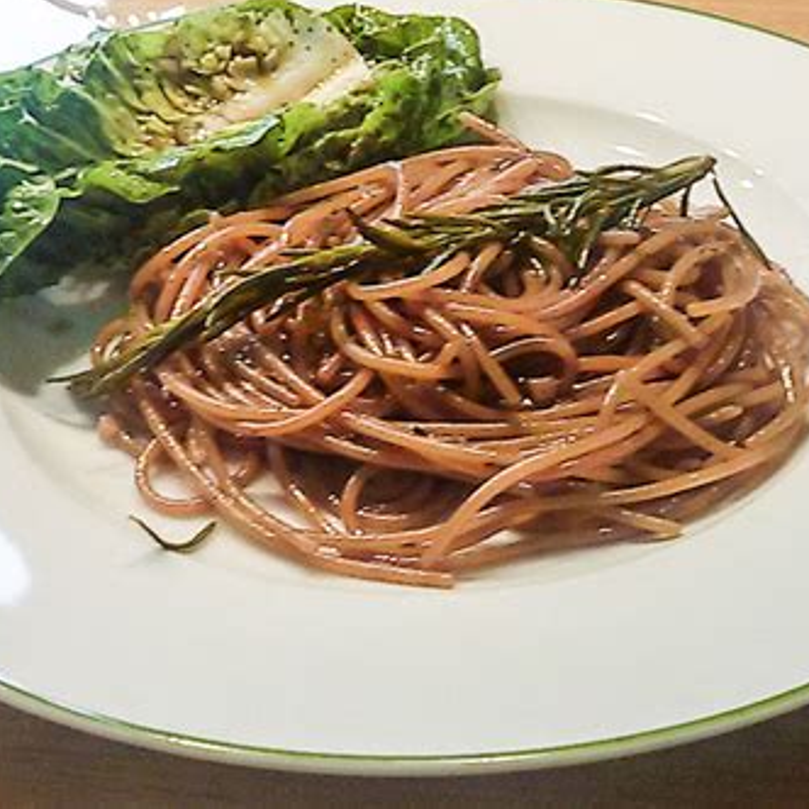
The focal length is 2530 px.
The distance from the camera to the green lettuce leaf near 166,140 comes out to 62.6 centimetres.
Between the cooked noodle near 466,383 and the green lettuce leaf near 166,140, the distance is 12.2 centimetres.
Weighing the green herb garnish near 413,254 against the surface at 724,661 for camera distance, the nearer is the surface at 724,661.
The green herb garnish near 413,254 lies at a distance from the surface at 724,661 of about 13.3 centimetres.
Comparing the surface at 308,369 and the surface at 271,659, the smaller distance from the camera belongs to the surface at 271,659.
The estimated depth of the cooked noodle from the camera is 55.0 centimetres.
From the lens, the surface at 81,391 is about 56.2 centimetres away.
